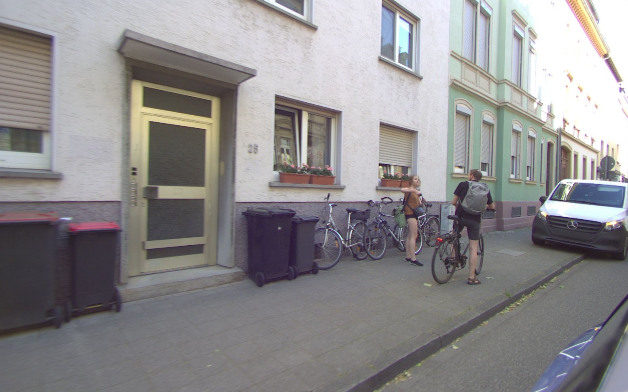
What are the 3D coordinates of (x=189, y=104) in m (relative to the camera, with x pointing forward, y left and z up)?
(4.69, 1.74, 1.22)

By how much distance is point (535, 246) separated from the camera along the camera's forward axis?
8.43 m

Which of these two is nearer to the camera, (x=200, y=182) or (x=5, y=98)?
(x=5, y=98)

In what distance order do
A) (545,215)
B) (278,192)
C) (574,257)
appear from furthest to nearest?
(545,215)
(574,257)
(278,192)

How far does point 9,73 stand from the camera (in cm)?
334

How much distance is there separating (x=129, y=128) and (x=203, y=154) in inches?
42.1

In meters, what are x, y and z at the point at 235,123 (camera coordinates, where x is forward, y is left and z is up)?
(4.79, 1.10, 0.98)

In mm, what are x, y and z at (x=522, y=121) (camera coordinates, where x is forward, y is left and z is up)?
(12536, -8213, 2629)

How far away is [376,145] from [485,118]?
6012 millimetres

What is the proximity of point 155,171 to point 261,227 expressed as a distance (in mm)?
1601

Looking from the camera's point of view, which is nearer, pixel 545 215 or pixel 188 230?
pixel 188 230

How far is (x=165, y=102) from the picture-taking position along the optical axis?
176 inches

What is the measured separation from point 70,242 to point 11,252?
0.58 meters

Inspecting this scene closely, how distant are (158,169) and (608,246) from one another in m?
9.60

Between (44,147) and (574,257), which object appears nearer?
(44,147)

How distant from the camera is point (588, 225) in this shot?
7.81 meters

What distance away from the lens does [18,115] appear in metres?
3.38

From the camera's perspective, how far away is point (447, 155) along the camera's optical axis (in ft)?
30.1

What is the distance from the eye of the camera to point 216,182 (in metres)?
4.95

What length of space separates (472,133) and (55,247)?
10.6 m

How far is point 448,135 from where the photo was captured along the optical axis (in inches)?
360

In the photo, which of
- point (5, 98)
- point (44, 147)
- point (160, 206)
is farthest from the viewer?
point (160, 206)

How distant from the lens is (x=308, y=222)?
506 centimetres
